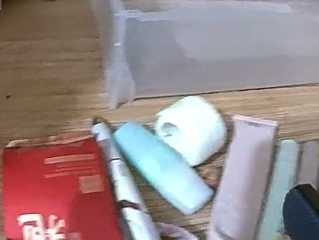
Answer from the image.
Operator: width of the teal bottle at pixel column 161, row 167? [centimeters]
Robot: 2.6 cm
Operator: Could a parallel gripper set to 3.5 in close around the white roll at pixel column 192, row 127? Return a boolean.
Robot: True
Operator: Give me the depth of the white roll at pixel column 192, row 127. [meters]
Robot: 0.198 m
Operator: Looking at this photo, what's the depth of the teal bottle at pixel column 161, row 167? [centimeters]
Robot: 19.9 cm
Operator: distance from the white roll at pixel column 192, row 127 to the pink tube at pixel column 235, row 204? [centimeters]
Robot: 5.1 cm
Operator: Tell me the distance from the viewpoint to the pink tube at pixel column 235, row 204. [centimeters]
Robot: 18.4 cm
